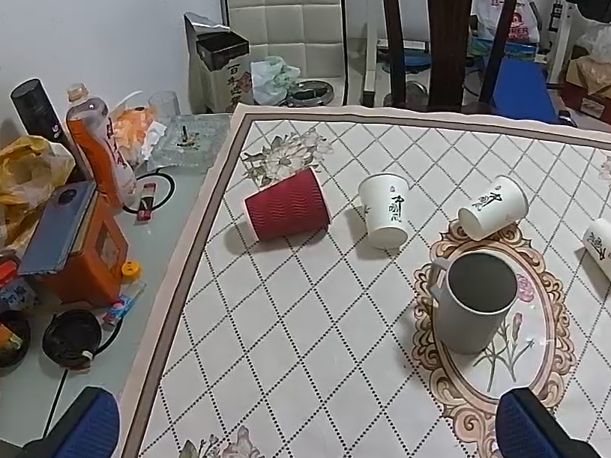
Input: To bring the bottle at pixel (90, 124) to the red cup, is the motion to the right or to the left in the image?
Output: right
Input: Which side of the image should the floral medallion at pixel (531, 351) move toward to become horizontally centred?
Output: left
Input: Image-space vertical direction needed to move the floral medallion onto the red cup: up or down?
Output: up
